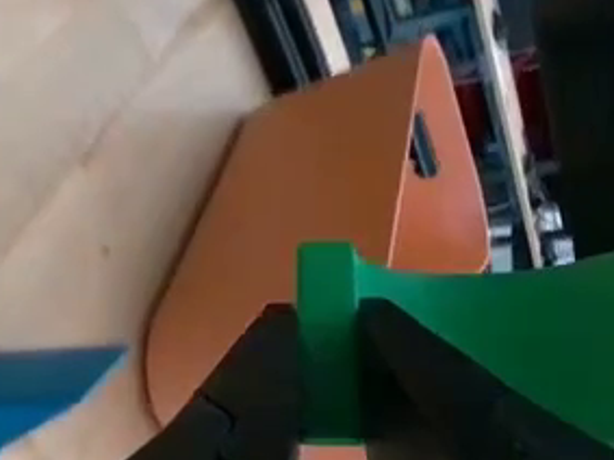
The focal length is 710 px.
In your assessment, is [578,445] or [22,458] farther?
[22,458]

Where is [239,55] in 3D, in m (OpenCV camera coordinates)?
(-0.045, -0.117, 0.460)

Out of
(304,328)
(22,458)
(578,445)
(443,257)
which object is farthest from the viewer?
(443,257)

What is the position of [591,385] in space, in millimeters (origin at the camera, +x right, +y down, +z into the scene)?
(43, 24, 111)

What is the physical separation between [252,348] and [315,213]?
228 mm

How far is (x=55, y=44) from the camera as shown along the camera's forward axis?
0.29 metres

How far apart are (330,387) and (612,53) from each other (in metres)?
0.11

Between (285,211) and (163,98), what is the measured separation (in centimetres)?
9.7

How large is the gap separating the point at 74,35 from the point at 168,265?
0.12m

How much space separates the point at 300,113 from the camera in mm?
393

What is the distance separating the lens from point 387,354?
85 mm

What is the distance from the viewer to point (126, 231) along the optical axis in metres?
0.32

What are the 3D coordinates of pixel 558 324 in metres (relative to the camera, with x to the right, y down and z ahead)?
(0.040, 0.015, 0.115)

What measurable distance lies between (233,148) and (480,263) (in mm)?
203

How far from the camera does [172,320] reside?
0.31 meters

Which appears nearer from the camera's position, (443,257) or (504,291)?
(504,291)

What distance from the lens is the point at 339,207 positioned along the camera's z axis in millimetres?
307

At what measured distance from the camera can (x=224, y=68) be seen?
43.7cm

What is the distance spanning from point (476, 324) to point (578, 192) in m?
0.05

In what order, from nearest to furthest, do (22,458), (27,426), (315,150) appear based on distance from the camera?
1. (27,426)
2. (22,458)
3. (315,150)

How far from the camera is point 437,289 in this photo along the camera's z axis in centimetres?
12.0

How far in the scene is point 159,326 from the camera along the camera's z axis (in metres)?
0.31

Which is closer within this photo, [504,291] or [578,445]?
[578,445]
